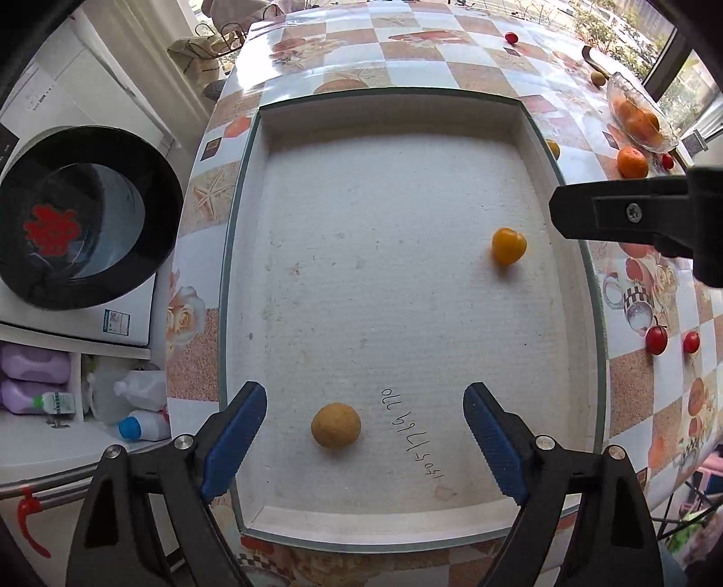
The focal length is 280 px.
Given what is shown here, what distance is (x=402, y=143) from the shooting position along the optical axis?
0.179 m

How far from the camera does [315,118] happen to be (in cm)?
17.9

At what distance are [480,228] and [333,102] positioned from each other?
0.463 ft

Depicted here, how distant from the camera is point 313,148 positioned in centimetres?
18.5

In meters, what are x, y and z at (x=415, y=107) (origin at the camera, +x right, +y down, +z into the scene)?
(0.039, -0.154, 0.170)

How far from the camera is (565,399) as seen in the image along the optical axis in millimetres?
137

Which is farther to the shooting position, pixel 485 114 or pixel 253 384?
pixel 485 114

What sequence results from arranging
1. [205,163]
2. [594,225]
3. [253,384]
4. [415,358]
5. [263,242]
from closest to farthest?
[594,225]
[253,384]
[415,358]
[263,242]
[205,163]

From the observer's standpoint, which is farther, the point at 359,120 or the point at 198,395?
the point at 359,120

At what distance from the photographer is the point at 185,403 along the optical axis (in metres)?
0.160

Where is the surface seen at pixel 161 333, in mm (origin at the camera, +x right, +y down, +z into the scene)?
(-674, 83, 745)

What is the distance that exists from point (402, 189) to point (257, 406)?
15.3 centimetres

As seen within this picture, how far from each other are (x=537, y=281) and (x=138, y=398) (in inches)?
32.39

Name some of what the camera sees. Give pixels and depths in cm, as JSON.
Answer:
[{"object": "orange tomato", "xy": [509, 245], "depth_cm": 14.3}, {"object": "white shallow tray", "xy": [398, 113], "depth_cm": 17.6}, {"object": "tan round fruit", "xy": [335, 425], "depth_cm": 12.7}]

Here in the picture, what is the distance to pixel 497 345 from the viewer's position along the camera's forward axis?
0.148m

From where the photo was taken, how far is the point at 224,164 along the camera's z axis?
195 mm

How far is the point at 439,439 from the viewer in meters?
0.140

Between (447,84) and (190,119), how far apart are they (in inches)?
39.61
